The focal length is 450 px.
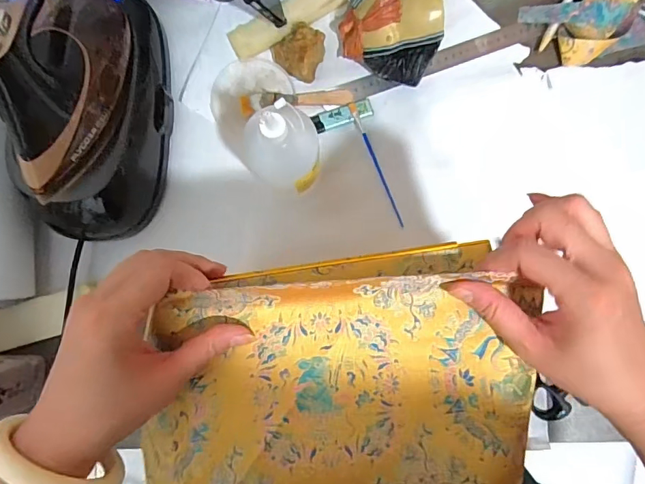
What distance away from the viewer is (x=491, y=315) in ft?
0.923

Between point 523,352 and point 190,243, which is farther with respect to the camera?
point 190,243

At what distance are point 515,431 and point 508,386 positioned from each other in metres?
0.030

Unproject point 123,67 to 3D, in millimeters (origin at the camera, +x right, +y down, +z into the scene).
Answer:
(-220, -193, 500)

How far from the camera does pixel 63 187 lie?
17.53 inches

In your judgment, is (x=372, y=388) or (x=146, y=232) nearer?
(x=372, y=388)

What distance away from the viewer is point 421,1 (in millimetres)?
505

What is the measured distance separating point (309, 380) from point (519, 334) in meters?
0.136

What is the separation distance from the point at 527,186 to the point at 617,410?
336 mm

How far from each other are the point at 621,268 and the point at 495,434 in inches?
5.07

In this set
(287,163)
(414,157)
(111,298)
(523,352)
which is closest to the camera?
(111,298)

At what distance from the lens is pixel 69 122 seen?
437 mm

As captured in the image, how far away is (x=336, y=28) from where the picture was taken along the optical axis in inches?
22.52

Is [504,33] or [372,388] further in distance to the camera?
[504,33]

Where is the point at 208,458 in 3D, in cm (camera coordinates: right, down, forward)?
(-7.4, 14.1, 29.6)

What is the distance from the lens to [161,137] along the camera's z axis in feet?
1.784

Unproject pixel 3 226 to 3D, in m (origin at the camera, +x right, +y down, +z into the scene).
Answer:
(-0.358, -0.017, 0.508)

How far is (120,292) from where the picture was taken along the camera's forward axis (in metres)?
0.251

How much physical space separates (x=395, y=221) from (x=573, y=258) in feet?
0.995

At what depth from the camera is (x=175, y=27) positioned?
57.0 cm

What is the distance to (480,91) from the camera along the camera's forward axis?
21.87 inches

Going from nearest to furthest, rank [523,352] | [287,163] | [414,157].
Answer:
[523,352], [287,163], [414,157]

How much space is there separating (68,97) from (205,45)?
20.0cm
